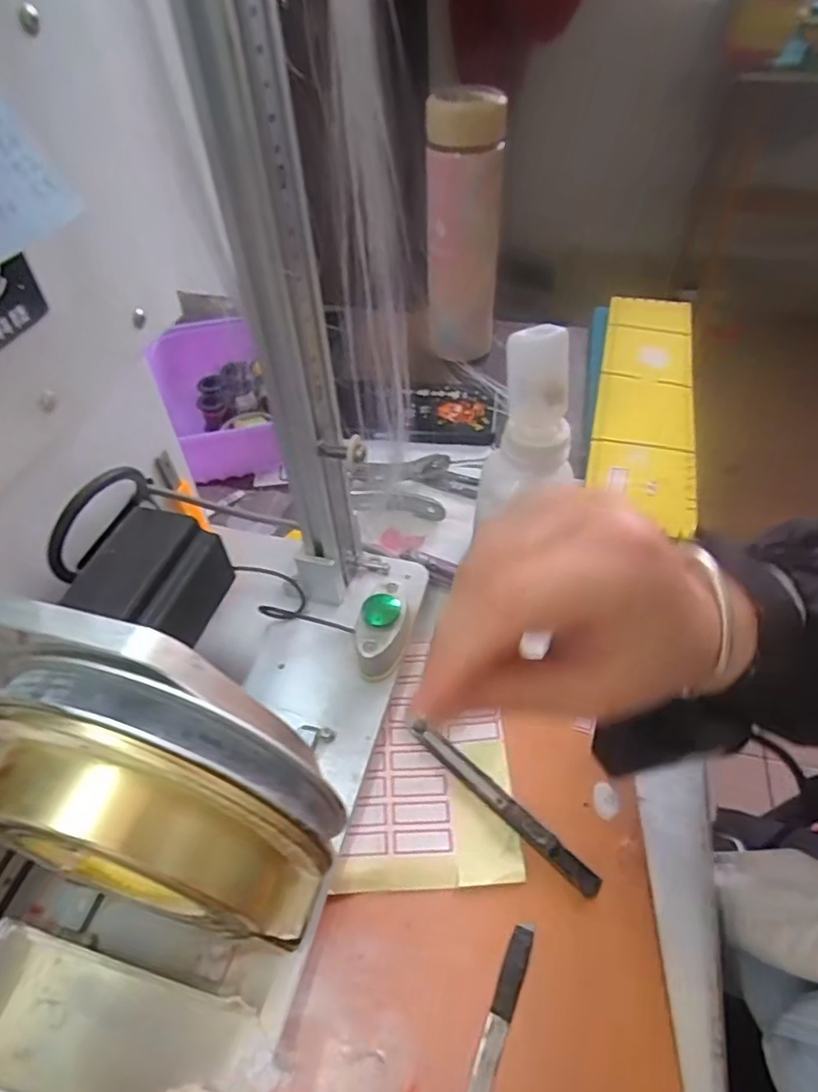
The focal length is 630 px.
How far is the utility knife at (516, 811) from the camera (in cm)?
33.9
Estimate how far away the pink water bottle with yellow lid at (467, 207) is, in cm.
55.7
